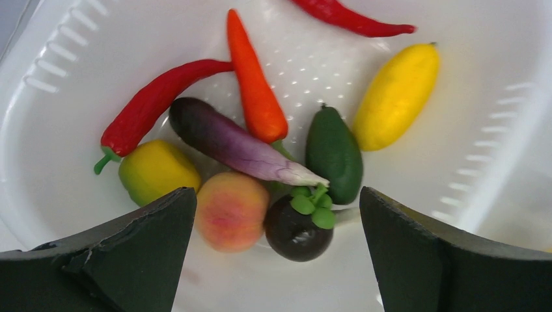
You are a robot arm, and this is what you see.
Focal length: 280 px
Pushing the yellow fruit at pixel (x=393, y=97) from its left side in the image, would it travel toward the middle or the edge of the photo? the edge
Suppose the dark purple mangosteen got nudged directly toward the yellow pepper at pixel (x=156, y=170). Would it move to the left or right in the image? left
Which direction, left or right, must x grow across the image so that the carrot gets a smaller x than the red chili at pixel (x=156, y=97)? left
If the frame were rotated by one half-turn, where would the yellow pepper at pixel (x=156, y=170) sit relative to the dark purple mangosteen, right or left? right
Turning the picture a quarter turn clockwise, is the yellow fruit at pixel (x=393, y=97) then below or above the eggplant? below
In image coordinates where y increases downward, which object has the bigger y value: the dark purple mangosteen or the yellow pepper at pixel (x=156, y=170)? the dark purple mangosteen
